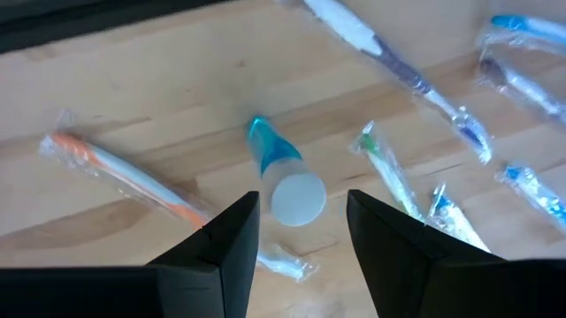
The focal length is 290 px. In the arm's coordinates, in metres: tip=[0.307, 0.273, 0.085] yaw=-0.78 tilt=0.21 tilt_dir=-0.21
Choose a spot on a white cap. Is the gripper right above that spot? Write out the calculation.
White cap: at (297, 202)
Spot straight below the gripper: (307, 202)
Gap right in the image ≈ -0.004 m
Gap up in the image ≈ 0.001 m
Image right, in the arm's axes = (cos(yaw), sin(yaw)) = (cos(-0.78), sin(-0.78)) = (0.711, -0.703)
Image up, in the arm's axes = (-sin(yaw), cos(yaw)) = (0.703, 0.711)
Move = gap right × image right + gap up × image up = -0.004 × (0.711, -0.703) + 0.001 × (0.703, 0.711) = (-0.002, 0.004) m
Goal = tip + move = (0.307, 0.273) + (-0.002, 0.004) = (0.305, 0.277) m
Length of the move = √((-0.002)² + 0.004²) = 0.004 m
Lined up (within 0.02 m)? 0.004 < 0.02, so yes
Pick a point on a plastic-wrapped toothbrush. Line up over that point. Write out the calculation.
Plastic-wrapped toothbrush: at (380, 51)
Spot straight below the gripper: (307, 202)
Gap right in the image ≈ 0.070 m
Gap up in the image ≈ 0.065 m
Image right, in the arm's axes = (cos(yaw), sin(yaw)) = (cos(-0.78), sin(-0.78)) = (0.711, -0.703)
Image up, in the arm's axes = (-sin(yaw), cos(yaw)) = (0.703, 0.711)
Move = gap right × image right + gap up × image up = 0.070 × (0.711, -0.703) + 0.065 × (0.703, 0.711) = (0.095, -0.003) m
Goal = tip + move = (0.307, 0.273) + (0.095, -0.003) = (0.402, 0.270) m
Length of the move = √(0.095² + (-0.003)²) = 0.095 m
Lined up before the move (within 0.02 m)? 0.095 ≥ 0.02, so no
